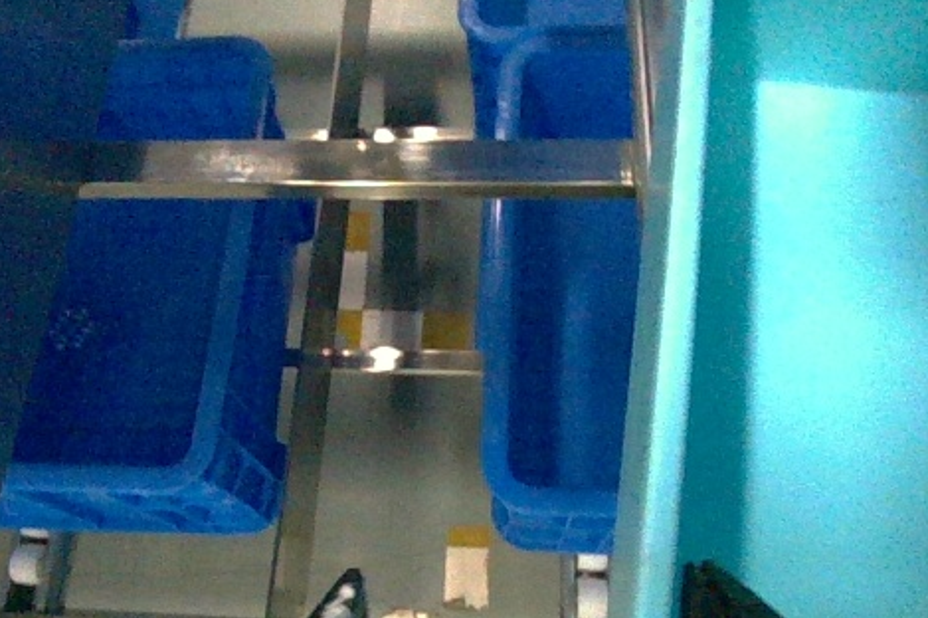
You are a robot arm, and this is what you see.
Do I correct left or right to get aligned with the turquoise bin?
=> right
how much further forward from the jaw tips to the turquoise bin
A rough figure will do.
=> roughly 82 mm
